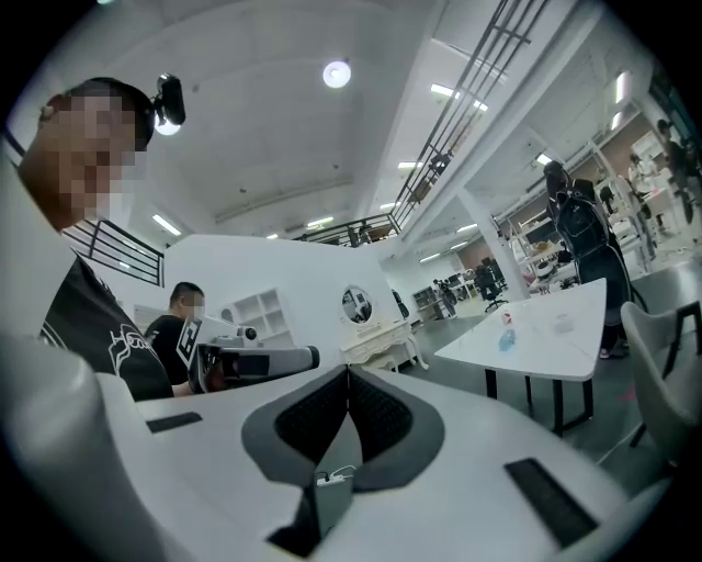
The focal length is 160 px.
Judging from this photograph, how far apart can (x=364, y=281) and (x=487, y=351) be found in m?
2.211

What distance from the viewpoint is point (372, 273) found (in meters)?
2.754

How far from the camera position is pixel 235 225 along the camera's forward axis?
559.1 cm

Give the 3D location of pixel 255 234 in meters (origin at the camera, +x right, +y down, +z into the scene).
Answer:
(-4.122, -2.232, 6.504)

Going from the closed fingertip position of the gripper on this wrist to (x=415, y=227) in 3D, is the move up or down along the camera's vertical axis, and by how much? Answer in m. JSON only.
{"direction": "up", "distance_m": 1.553}

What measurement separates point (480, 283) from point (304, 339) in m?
4.374

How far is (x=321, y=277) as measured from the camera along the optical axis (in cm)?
260.1

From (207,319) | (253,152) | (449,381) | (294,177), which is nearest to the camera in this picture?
(207,319)

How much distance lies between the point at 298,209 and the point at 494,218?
21.200 feet

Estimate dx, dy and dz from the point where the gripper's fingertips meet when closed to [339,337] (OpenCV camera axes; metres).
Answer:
(-0.142, 0.719, 2.286)

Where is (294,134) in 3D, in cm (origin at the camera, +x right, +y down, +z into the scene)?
(-154.4, -424.0, 357.6)

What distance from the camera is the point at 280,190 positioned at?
5235 mm

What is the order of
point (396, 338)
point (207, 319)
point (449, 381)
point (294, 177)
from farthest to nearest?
point (294, 177), point (396, 338), point (449, 381), point (207, 319)

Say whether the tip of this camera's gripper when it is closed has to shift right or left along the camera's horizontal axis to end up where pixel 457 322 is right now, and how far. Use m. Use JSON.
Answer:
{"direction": "right", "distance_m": 2.598}

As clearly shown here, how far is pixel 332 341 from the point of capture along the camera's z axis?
236.0 centimetres

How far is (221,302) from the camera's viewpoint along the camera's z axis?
218.3 centimetres

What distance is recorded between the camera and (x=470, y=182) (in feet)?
7.446

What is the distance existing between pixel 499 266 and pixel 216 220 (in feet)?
26.921

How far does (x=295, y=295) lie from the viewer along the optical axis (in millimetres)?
2456

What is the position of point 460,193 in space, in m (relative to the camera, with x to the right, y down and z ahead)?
(1.988, -1.651, 2.438)

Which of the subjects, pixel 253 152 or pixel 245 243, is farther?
pixel 253 152

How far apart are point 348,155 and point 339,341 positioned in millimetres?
5864

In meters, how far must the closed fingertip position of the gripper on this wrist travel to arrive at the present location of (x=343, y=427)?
2.039

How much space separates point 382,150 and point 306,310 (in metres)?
4.686

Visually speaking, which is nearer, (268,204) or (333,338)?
(333,338)

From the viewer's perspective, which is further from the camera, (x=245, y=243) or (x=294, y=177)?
(x=294, y=177)

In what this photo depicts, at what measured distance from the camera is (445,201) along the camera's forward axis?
280.3 centimetres
